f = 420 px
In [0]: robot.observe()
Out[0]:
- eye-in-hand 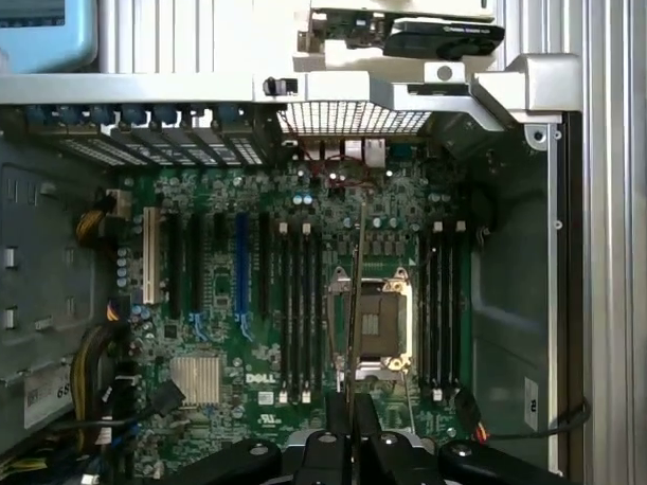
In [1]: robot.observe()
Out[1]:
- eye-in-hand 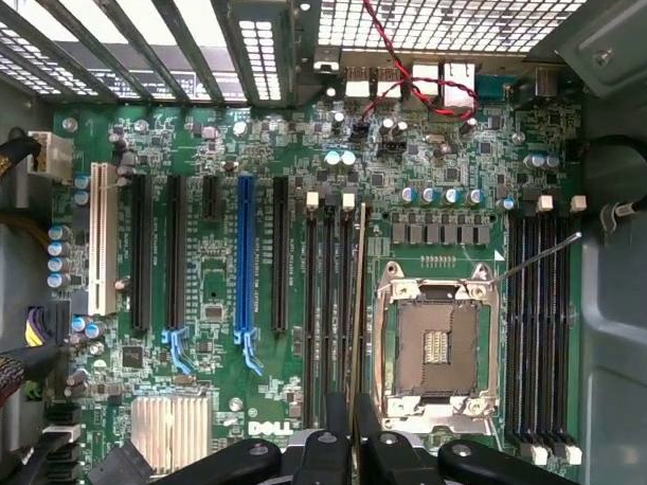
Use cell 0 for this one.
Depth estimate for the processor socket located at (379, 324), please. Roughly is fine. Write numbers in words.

Fifteen inches

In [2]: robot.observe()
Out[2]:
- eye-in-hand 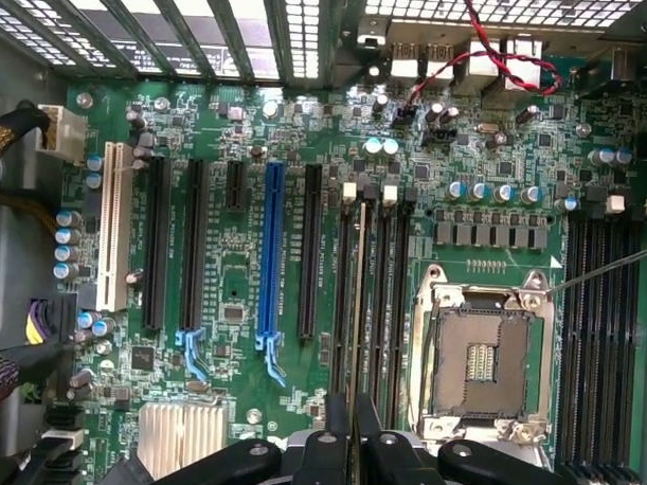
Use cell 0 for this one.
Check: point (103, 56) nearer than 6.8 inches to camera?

No

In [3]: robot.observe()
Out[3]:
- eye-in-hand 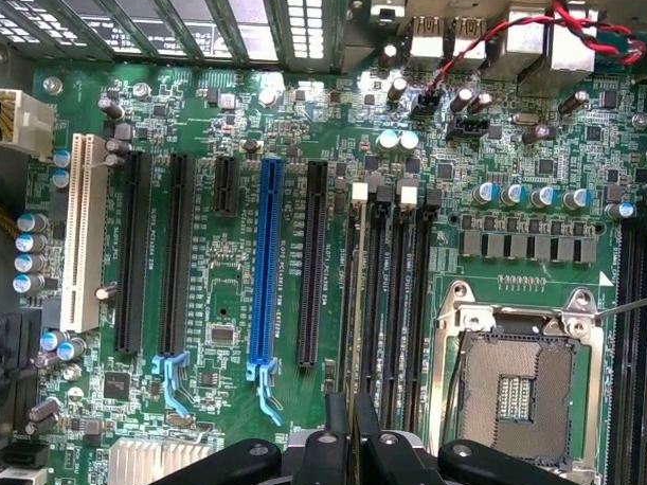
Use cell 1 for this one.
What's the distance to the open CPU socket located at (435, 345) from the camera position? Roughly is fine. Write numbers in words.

Ten inches

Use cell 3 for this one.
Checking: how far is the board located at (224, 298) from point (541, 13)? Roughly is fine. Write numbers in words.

Seven inches

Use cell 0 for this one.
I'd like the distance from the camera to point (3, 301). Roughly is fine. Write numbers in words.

Ten inches

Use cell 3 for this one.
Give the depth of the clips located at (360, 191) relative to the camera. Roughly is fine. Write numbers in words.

Seven inches

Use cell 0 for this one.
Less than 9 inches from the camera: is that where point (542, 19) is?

No

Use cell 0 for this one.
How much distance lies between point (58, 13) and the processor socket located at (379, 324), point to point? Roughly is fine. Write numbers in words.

Sixteen inches

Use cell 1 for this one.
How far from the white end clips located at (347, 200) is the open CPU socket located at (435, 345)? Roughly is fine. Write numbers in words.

Four inches

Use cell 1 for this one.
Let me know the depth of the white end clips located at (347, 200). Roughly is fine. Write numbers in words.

Nine inches

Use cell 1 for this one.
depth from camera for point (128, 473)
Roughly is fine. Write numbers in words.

Eight inches

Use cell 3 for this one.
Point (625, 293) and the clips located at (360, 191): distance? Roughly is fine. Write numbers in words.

Five inches

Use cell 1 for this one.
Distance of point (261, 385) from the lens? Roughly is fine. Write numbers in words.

Ten inches

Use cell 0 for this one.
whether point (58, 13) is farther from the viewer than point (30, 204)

Yes

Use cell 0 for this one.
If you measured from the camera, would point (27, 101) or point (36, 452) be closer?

Point (27, 101)

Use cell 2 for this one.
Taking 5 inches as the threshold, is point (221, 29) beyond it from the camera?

Yes

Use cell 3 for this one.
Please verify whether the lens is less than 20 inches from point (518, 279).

Yes

